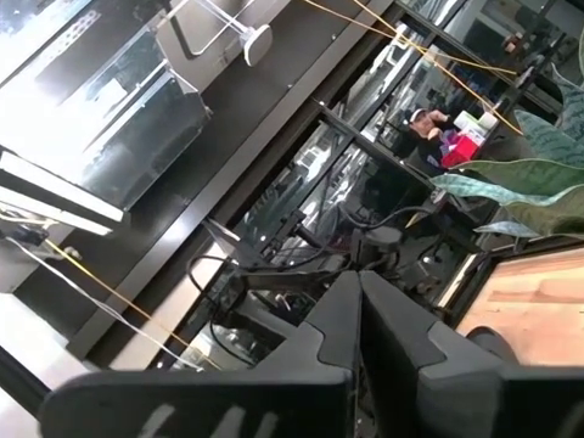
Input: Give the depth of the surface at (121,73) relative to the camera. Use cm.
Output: 275.0 cm.
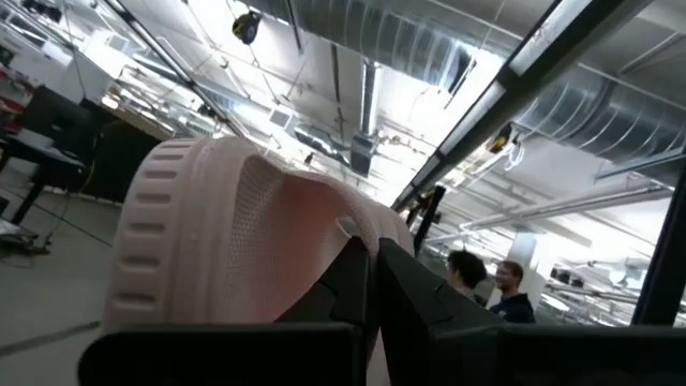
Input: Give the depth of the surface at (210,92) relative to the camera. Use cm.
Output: 523.9 cm.
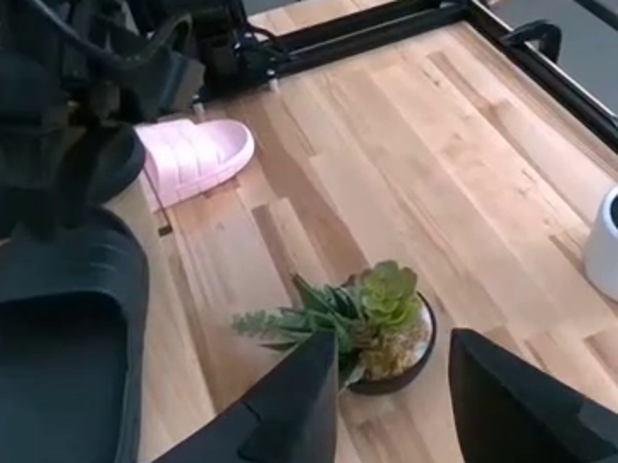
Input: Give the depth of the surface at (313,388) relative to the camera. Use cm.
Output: 7.6 cm.
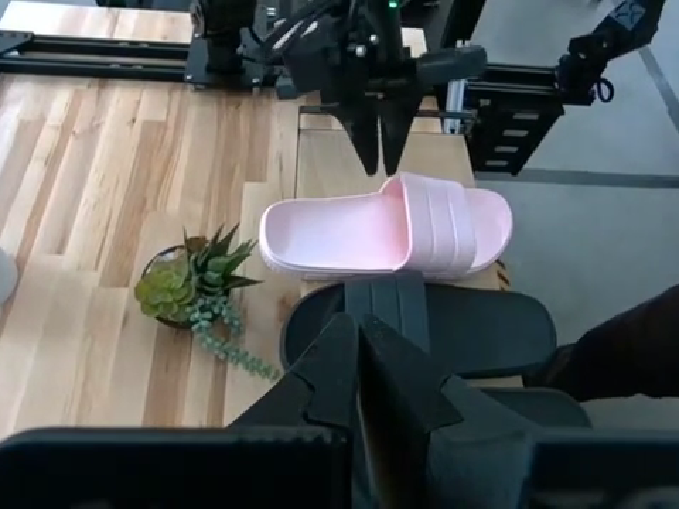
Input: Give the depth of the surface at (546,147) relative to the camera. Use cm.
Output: 209.7 cm.
